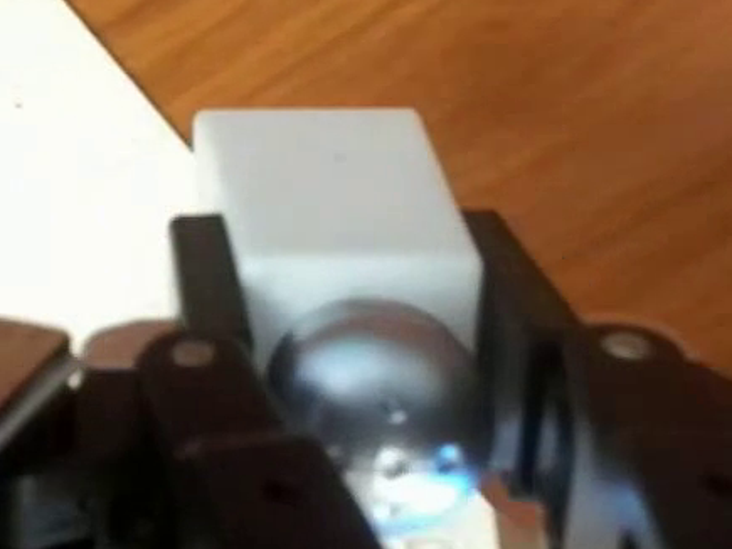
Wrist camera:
Quick one: depth of the surface at (123, 383) in millimetres? A rough figure will do. Use a full sentence.
The depth of the surface at (123, 383) is 120 millimeters.
How far is the surface at (293, 378) from where the picture was taken in millimetres? A rough figure will do. Use a full sentence.
The surface at (293, 378) is at a depth of 134 millimeters.
Based on this photo, what's the distance between the surface at (510, 162) and the surface at (692, 123) in millimetres? A rough figure will do. Reply in plain English.
Straight-line distance, the surface at (510, 162) to the surface at (692, 123): 42 millimeters.
Guess how far the surface at (37, 26) is from the lens. Answer in millimetres. A rough figure will do. Use a full sentence.
Relative to the camera, the surface at (37, 26) sits at a depth of 1041 millimeters.
The surface at (145, 32) vs the surface at (100, 438): is the first one farther from the camera? (Y/N)
Y
distance camera the surface at (692, 123)
Answer in millimetres. A rough figure will do. Use a full sentence.
The range from the camera to the surface at (692, 123) is 307 millimeters.
What's the distance from my viewpoint to the surface at (510, 162) in millimetres? A rough figure will do. Use a full sentence.
The camera depth at the surface at (510, 162) is 316 millimeters.
how far between the surface at (100, 438) and the surface at (123, 383)
Answer in millimetres. A rough figure will do. Use a full sentence.
A string stretched from the surface at (100, 438) to the surface at (123, 383) would measure 9 millimeters.
